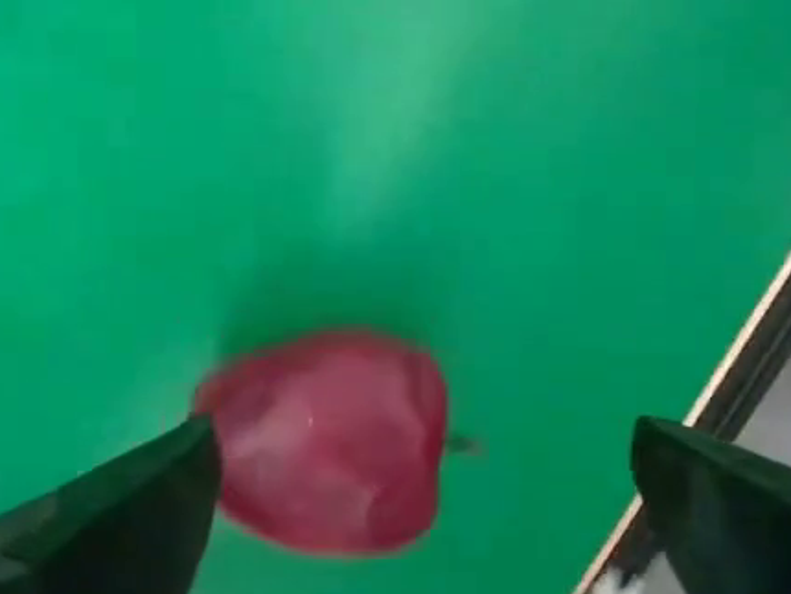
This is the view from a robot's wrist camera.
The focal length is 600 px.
| TCP aim correction toward the red fruit near <326, 442> | 2.2 cm to the left, 1.4 cm down. |
| the red fruit near <326, 442> depth along approach from the gripper tips | 2.3 cm. |
